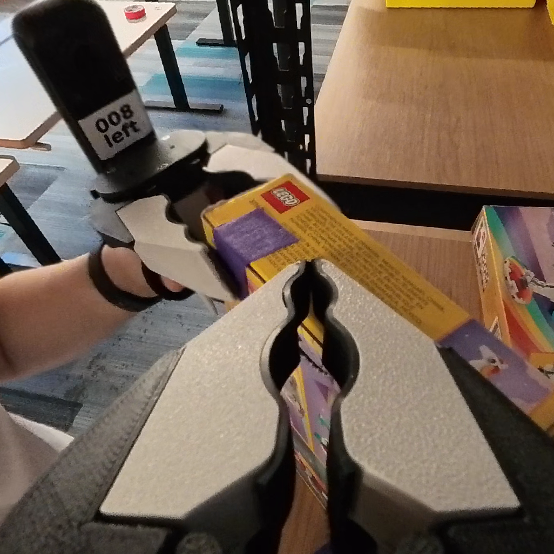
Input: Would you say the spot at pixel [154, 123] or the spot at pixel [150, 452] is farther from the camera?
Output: the spot at pixel [154, 123]
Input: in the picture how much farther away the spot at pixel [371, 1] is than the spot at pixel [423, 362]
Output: 770mm
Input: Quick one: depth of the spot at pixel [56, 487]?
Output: 70mm
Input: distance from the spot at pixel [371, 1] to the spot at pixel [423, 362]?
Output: 953mm
